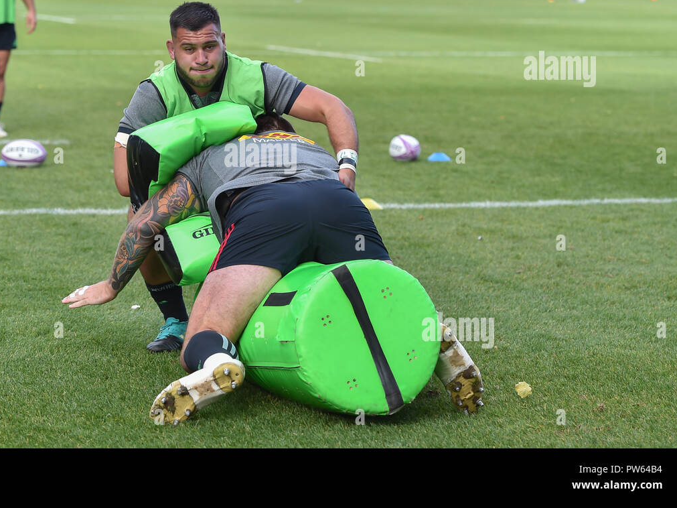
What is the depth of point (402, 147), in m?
9.008
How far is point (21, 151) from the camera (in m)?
8.484
